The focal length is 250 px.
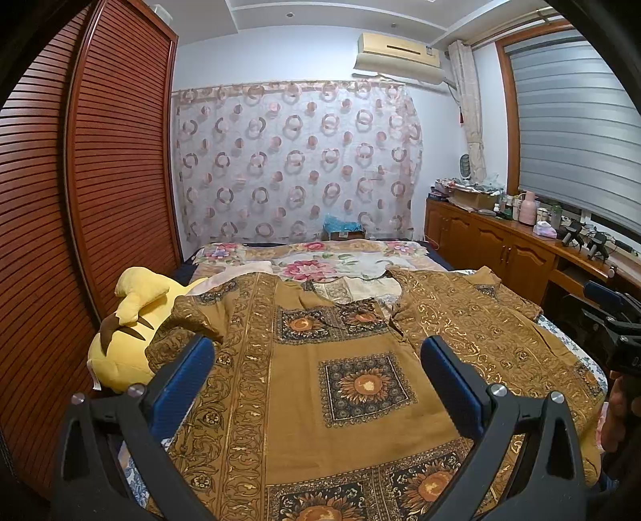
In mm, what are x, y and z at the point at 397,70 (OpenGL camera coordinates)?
(708, 1755, -1608)

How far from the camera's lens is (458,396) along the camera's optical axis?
6.9cm

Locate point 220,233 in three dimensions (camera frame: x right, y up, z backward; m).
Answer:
(-0.896, 0.295, -2.117)

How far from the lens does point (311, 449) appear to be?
0.607 ft

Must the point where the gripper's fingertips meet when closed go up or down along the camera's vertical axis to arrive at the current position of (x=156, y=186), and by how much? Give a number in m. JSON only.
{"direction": "up", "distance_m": 0.419}

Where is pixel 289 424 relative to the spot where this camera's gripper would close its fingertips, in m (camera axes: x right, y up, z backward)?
(-0.030, -0.126, -0.083)

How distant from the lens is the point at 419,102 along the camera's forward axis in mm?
1827

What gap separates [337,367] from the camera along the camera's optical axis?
28.9 centimetres

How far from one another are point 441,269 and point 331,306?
3.432ft

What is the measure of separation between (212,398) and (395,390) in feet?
0.657

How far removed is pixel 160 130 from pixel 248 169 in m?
1.064

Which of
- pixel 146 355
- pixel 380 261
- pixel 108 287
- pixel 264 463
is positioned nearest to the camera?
pixel 264 463

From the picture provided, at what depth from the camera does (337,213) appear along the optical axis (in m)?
2.181

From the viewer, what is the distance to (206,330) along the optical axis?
1.007 ft

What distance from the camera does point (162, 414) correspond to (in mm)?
56

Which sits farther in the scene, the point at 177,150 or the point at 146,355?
the point at 177,150

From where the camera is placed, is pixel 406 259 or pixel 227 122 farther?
pixel 227 122

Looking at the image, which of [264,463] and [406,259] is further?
[406,259]

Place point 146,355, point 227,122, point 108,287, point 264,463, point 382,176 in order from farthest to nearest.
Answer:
point 382,176
point 227,122
point 108,287
point 146,355
point 264,463

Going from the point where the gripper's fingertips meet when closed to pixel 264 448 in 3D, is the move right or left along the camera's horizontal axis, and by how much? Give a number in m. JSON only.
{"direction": "left", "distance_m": 0.051}

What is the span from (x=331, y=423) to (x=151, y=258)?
107.8 cm

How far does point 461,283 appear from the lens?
18.61 inches

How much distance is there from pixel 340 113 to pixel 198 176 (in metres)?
1.368

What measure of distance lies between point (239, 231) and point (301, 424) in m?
2.096

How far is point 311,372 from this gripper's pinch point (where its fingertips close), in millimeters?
177

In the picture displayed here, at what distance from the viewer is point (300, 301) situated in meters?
0.434

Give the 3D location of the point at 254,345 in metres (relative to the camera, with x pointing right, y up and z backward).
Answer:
(-0.080, -0.100, -0.293)
